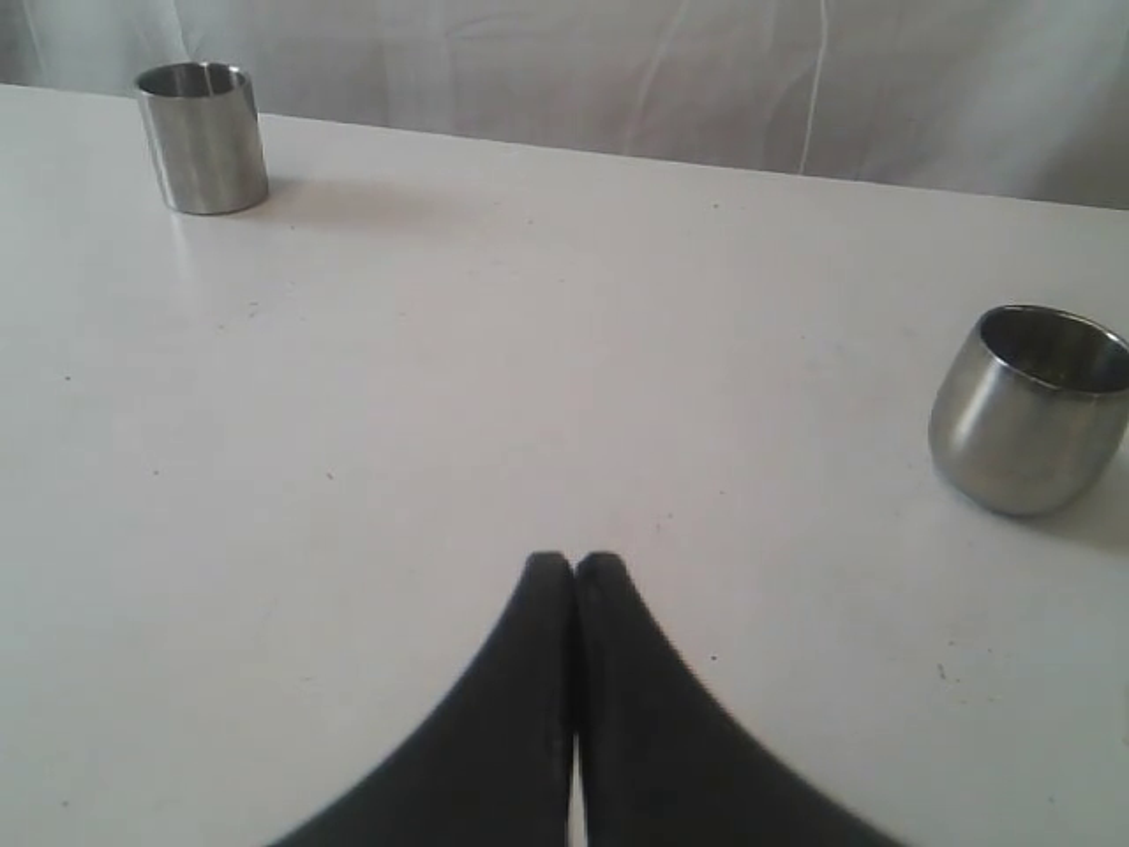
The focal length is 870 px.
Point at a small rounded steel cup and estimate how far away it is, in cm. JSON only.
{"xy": [1029, 408], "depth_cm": 35.7}
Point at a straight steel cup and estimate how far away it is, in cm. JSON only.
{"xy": [203, 134], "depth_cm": 56.7}
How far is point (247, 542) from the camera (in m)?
0.354
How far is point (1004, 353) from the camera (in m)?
0.406
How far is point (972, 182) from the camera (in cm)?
76.9
